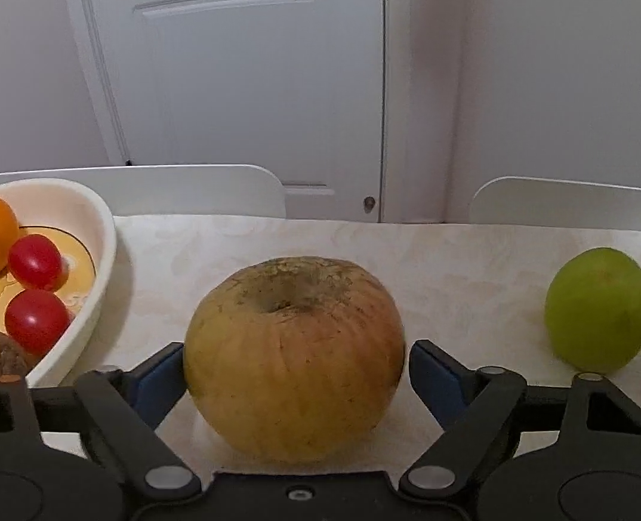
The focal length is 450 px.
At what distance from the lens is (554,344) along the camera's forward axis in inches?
6.93

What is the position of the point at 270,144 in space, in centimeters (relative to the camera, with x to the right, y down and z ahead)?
(-13.8, -32.0, 120.1)

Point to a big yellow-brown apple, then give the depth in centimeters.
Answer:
(295,348), 11.5 centimeters

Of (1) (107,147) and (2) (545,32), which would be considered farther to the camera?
(1) (107,147)

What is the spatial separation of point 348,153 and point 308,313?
1123 mm

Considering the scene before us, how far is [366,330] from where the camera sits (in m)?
0.122

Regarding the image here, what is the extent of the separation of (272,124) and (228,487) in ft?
3.843

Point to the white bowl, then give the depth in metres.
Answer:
(97, 222), 0.220 metres

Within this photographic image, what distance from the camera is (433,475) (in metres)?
0.062

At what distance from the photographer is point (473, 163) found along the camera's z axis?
954 mm

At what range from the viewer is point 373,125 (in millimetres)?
1130

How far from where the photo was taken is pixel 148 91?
1.108 m

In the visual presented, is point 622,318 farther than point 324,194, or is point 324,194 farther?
point 324,194

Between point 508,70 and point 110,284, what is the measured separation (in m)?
0.691

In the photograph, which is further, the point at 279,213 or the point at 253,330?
the point at 279,213

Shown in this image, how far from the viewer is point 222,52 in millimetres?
1027

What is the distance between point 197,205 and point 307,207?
109.2 centimetres

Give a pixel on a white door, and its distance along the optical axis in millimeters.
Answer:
(246,44), 1008 millimeters

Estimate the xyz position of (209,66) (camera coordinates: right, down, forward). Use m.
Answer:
(-0.284, -0.502, 1.053)

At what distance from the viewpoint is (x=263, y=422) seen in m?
0.115
